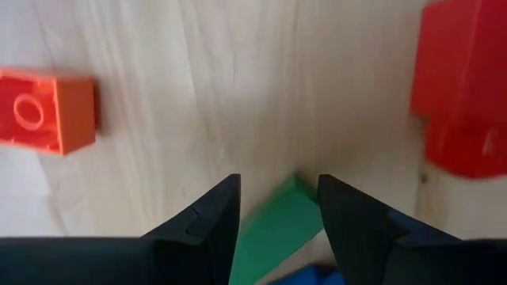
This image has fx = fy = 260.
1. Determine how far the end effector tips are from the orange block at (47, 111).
0.100 m
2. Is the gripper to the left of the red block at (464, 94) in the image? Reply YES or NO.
YES
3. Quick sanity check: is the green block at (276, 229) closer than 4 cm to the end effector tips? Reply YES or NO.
YES
